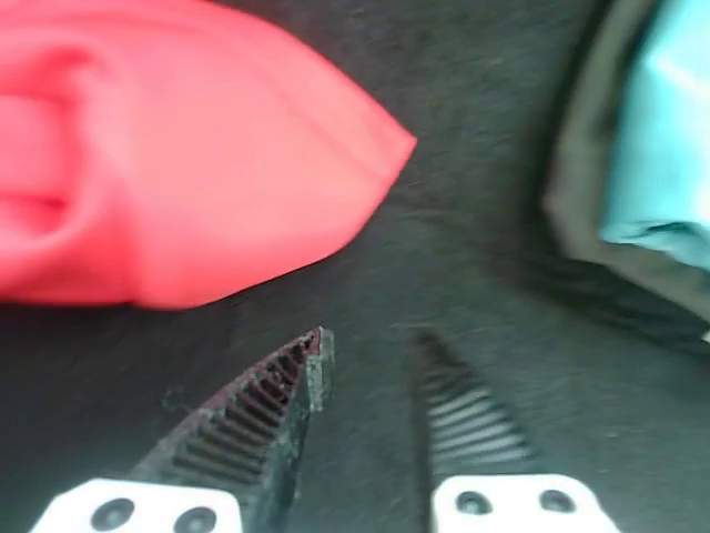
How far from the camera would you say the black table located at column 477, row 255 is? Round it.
It's roughly 0.19 m from the lens.
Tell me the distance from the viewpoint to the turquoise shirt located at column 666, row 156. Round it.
Depth: 0.14 m.
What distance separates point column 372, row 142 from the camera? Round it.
Maybe 0.18 m.
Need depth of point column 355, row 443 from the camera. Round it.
About 0.19 m.
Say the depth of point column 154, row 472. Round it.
That's 0.08 m.
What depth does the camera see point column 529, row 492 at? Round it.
Roughly 0.08 m from the viewpoint.
